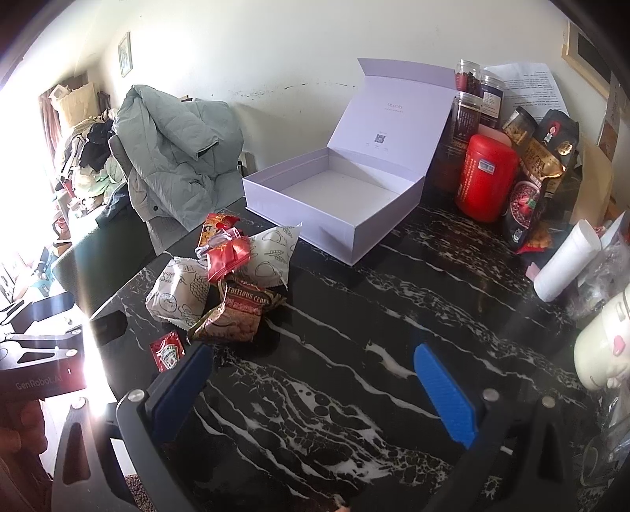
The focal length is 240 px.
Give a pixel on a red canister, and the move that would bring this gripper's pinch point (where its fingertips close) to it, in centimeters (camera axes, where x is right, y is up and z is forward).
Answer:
(486, 177), offset (29.6, 19.9, 18.3)

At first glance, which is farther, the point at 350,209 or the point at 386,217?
the point at 350,209

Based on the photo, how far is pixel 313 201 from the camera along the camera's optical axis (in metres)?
0.41

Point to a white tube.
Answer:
(567, 260)

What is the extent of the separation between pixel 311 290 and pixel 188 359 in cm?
19.6

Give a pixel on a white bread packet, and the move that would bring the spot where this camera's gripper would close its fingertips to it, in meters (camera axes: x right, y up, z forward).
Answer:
(177,292), offset (-0.140, 0.017, 0.092)

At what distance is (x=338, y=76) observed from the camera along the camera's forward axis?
528mm

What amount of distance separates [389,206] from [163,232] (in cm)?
75.2

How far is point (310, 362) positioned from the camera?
8.48 inches

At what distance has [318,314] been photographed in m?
0.25

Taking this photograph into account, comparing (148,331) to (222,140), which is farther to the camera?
(222,140)

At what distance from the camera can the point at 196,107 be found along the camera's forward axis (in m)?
0.71

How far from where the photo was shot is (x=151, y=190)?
65.1 cm

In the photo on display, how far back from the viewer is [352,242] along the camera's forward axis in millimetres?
275

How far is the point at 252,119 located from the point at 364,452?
101.9 cm

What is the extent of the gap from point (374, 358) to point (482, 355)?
0.12 metres

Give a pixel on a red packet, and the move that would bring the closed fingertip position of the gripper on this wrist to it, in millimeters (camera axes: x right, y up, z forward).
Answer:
[228,256], offset (-81, 52, 91)

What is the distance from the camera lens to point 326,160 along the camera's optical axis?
19.34 inches

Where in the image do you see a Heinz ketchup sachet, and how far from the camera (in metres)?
(167,351), 0.212 metres

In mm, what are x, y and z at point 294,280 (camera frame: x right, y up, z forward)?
(-22, -9, 287)

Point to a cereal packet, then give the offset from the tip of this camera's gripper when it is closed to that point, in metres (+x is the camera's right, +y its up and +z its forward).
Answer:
(236, 311), offset (-0.067, 0.003, 0.072)

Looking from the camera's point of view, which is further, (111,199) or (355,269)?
(111,199)

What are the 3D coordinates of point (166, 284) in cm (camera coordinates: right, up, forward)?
(-16.0, -1.2, 23.0)
